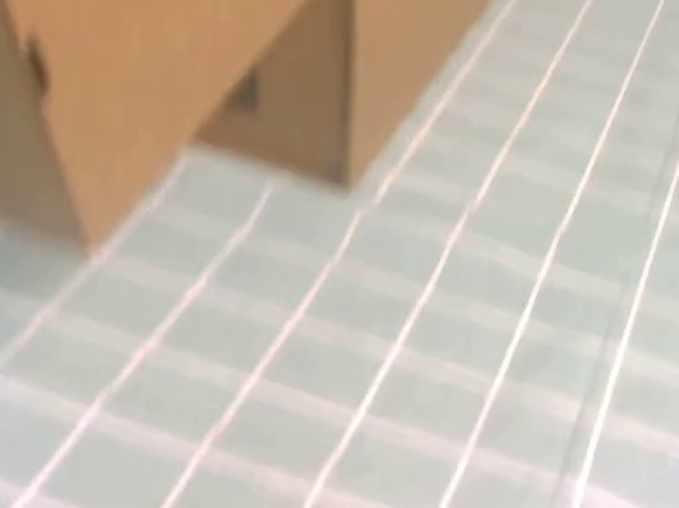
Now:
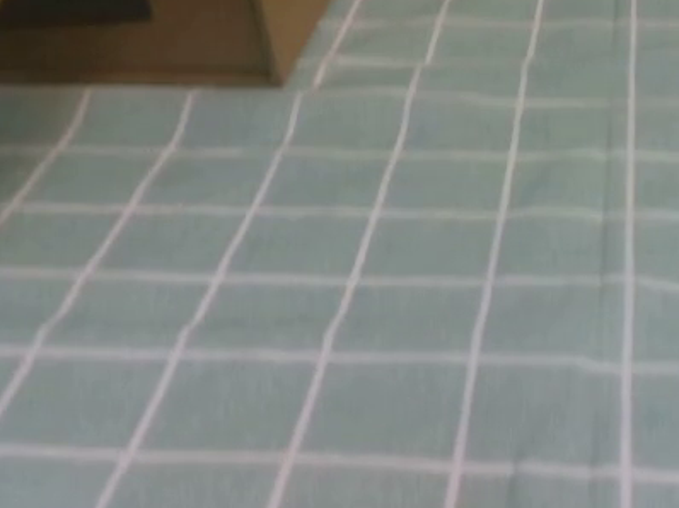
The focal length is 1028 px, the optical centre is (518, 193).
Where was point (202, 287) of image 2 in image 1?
[236, 387]
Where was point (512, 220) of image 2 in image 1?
[504, 392]
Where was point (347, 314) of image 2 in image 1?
[344, 452]
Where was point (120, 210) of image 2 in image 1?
[187, 288]
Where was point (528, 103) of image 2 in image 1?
[549, 276]
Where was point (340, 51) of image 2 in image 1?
[406, 169]
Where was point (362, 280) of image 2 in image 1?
[366, 417]
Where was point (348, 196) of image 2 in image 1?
[375, 329]
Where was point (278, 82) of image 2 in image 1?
[347, 186]
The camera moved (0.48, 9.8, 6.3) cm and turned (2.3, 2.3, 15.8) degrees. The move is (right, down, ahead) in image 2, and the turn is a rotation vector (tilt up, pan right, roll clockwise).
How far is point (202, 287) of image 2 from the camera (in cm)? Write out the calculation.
In image 1: (236, 387)
Lens distortion: small
With the camera's turn undone = (236, 387) rotated by (-2.3, -2.3, -15.8) degrees = (259, 509)
Disparity in y = 509 - 287 = 222 px
Pixels from centre = 509 - 193 = 316 px
Depth = (focal length * move down - pixels from centre * move ahead) / disparity = (1028 * 9.8 - 316 * 6.3) / 222 = (10074.4 - 1990.8) / 222 = 8083.6 / 222 = 36.4 cm
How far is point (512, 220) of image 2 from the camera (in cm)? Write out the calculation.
In image 1: (504, 392)
Lens distortion: small
With the camera's turn undone = (504, 392) rotated by (-2.3, -2.3, -15.8) degrees = (524, 437)
Disparity in y = 437 - 220 = 217 px
Pixels from centre = 437 - 193 = 244 px
Depth = (focal length * move down - pixels from centre * move ahead) / disparity = (1028 * 9.8 - 244 * 6.3) / 217 = (10074.4 - 1537.2) / 217 = 8537.2 / 217 = 39.3 cm
